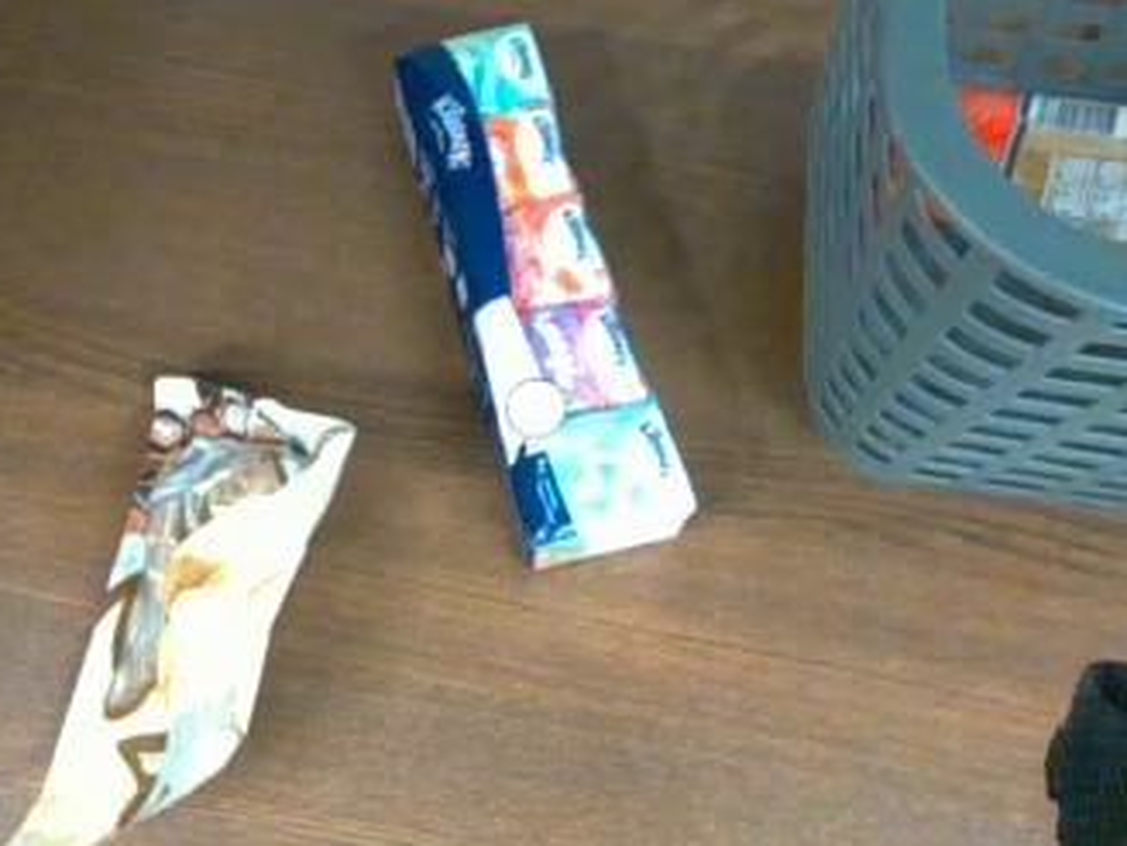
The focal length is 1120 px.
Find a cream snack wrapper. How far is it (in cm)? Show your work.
Position in the image: (245, 459)
Edges: (111, 835), (257, 401)
Size in the image = sqrt((257 - 111)**2 + (835 - 401)**2) = 458 px
Real size ~ 18.4 cm
Depth = focal length * real size / size in the image = 1120 * 18.4 / 458 = 45.0 cm
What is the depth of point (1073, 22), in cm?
54.6
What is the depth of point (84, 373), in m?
0.555
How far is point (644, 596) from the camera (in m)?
0.512
